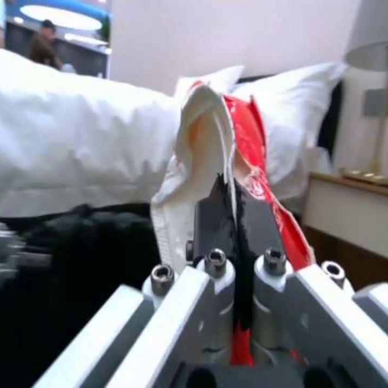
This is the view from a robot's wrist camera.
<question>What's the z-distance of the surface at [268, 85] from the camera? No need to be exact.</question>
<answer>145 centimetres</answer>
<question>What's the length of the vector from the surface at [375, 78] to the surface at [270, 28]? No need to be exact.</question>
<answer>72 centimetres</answer>
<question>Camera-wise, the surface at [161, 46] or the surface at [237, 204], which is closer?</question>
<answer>the surface at [237, 204]</answer>
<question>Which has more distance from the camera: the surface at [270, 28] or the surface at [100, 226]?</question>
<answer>the surface at [270, 28]</answer>
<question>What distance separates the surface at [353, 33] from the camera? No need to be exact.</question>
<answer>95 centimetres</answer>
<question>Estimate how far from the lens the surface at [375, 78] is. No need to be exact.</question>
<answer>119 centimetres</answer>
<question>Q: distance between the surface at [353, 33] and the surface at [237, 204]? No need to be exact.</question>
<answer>110 centimetres</answer>
